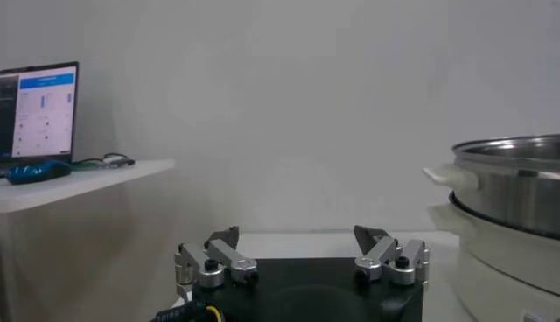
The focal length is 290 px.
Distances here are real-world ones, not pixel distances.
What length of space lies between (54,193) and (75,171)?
0.20 meters

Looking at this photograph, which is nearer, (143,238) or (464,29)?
(464,29)

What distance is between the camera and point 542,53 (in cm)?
57.3

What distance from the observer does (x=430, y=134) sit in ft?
2.08

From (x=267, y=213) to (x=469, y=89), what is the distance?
1.762 ft

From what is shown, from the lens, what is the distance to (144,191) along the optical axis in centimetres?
79.5

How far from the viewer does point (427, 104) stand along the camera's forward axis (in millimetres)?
627

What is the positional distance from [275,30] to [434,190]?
0.52m

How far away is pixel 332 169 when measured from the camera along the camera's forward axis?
68.9 cm

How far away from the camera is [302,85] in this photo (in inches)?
26.52

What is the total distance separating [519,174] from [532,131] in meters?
0.45

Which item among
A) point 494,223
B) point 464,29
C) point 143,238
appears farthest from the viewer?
point 143,238

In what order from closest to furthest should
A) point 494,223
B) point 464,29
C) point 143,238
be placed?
point 494,223
point 464,29
point 143,238

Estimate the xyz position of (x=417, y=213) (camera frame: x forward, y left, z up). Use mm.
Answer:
(667, -315, -117)

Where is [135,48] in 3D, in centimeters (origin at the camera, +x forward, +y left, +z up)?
(74.4, 38.5, 30.0)

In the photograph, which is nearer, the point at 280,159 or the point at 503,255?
the point at 503,255

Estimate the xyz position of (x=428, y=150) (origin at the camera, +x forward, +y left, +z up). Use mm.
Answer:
(641, -326, 31)

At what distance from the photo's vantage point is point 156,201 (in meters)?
0.79

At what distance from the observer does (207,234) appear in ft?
2.55

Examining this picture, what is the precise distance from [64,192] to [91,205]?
53.5 cm

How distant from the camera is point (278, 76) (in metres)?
0.68

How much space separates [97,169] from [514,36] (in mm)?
867

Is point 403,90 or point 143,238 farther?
point 143,238
